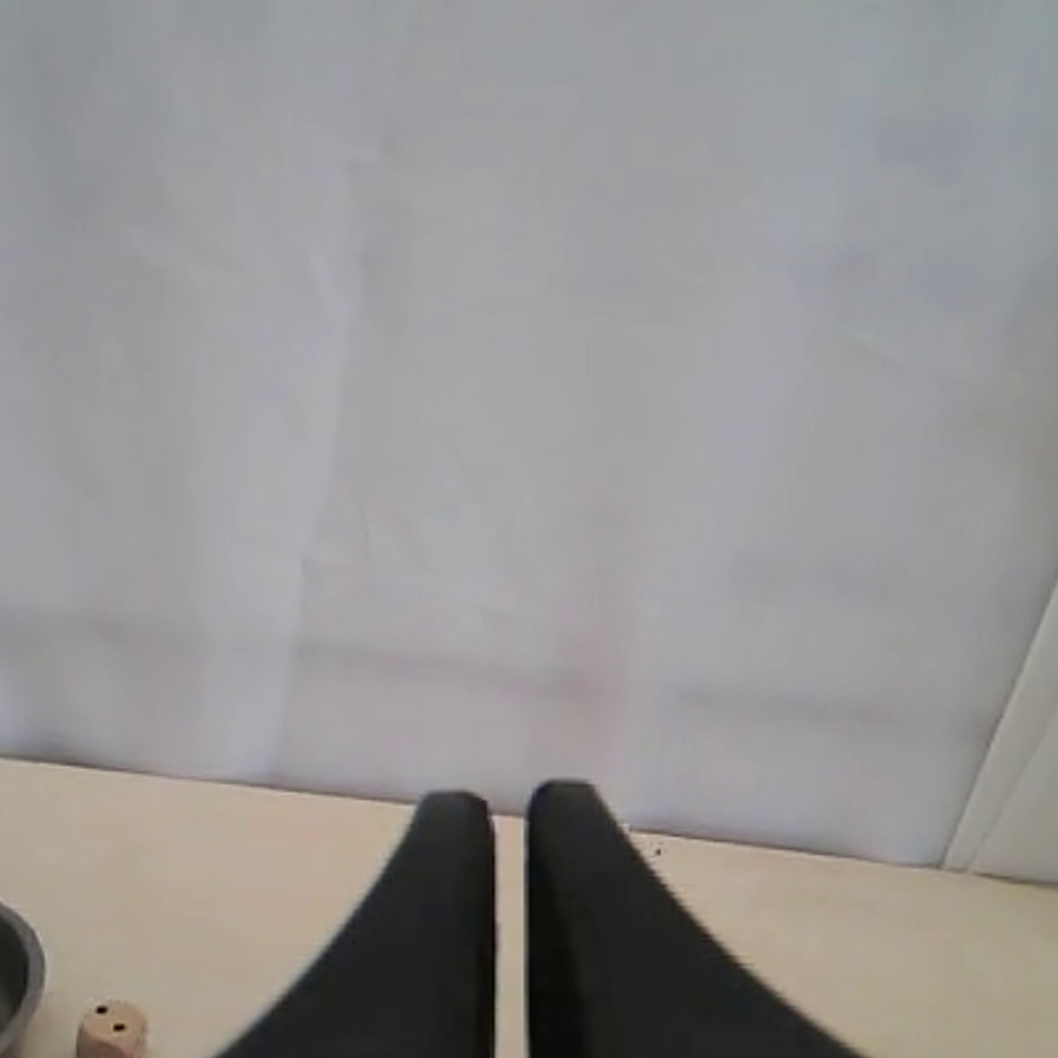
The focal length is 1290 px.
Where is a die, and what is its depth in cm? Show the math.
Location: (111, 1027)
Opposite edges: (77, 1042), (146, 1042)
Span in pixels = 146 − 77 = 69 px
True span ≈ 3.3 cm
Distance from the camera = focal length × true span ÷ span in pixels = 1290 × 3.3 ÷ 69 = 61.7 cm
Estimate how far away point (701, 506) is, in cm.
83.6
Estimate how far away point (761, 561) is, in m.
0.848
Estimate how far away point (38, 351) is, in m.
0.824
